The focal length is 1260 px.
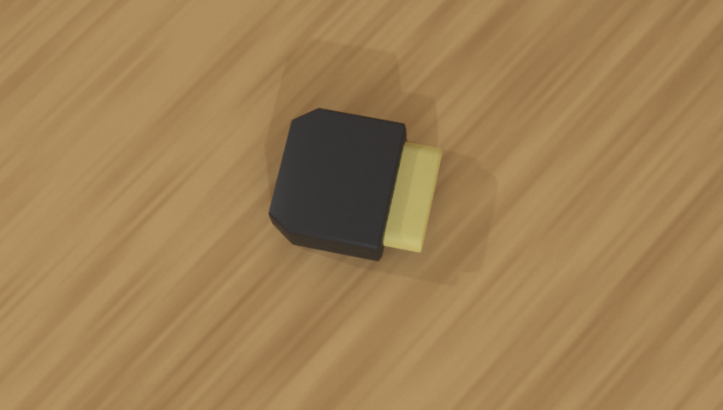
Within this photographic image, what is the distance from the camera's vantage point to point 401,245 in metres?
0.305

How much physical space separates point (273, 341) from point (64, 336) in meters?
0.052

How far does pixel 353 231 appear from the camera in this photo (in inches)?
11.90

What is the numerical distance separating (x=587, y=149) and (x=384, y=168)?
5.3 cm

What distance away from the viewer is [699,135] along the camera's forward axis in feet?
1.043

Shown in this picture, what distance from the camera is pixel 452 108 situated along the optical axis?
32.4 centimetres

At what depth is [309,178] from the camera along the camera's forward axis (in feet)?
1.007

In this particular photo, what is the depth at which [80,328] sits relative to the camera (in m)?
0.311

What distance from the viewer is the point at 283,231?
0.308 metres

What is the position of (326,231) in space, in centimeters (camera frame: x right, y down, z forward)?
(-0.8, 0.6, 30.2)

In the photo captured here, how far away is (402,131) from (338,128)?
1.6 centimetres

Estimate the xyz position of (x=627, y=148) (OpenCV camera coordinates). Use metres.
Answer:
(0.067, -0.014, 0.318)

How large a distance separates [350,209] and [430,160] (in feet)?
0.078

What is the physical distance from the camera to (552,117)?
0.321m

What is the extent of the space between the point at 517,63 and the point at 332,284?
0.075m

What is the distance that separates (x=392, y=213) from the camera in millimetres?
306

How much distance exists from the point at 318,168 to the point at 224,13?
5.7 centimetres

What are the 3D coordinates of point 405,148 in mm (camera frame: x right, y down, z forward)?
(11, -14, 311)
